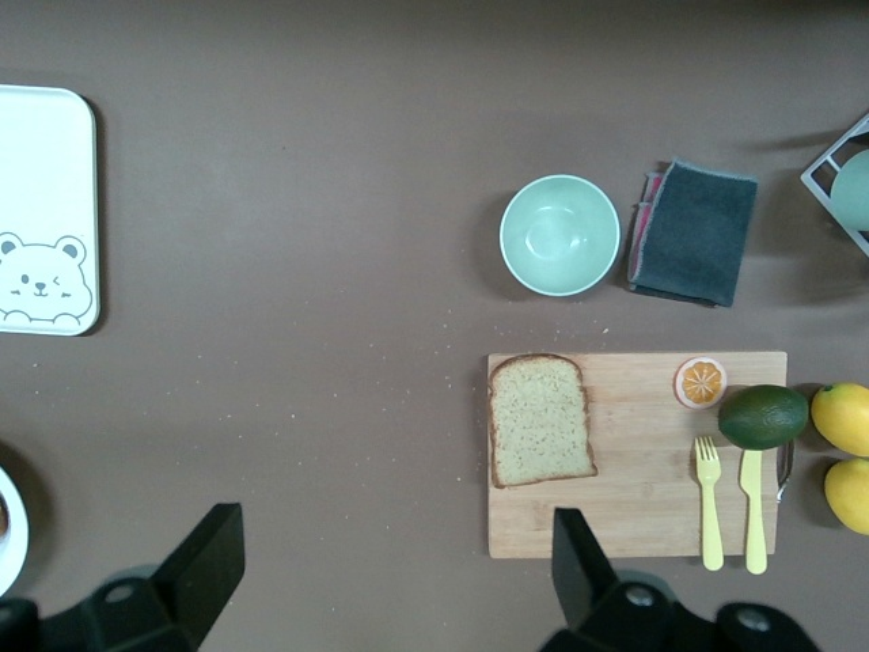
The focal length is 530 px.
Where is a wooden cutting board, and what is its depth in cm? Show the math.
Pixel: (641, 501)
Opposite edges: (637, 353), (637, 556)
Span in the image = 556 - 353 = 203 px
True span ≈ 23.5 cm
Depth = focal length · true span / span in the image = 530 · 23.5 / 203 = 61.4 cm
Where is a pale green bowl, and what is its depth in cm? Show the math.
Pixel: (560, 224)
Opposite edges: (560, 175), (560, 295)
Span in the image = 295 - 175 = 120 px
True span ≈ 11.9 cm
Depth = focal length · true span / span in the image = 530 · 11.9 / 120 = 52.6 cm
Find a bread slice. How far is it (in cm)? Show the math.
Pixel: (538, 410)
Opposite edges: (528, 354), (545, 479)
Span in the image = √((545 - 528)² + (479 - 354)²) = 126 px
True span ≈ 14.1 cm
Depth = focal length · true span / span in the image = 530 · 14.1 / 126 = 59.3 cm
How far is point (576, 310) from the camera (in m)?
0.58
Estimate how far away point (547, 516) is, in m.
0.59
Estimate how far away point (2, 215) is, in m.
0.58
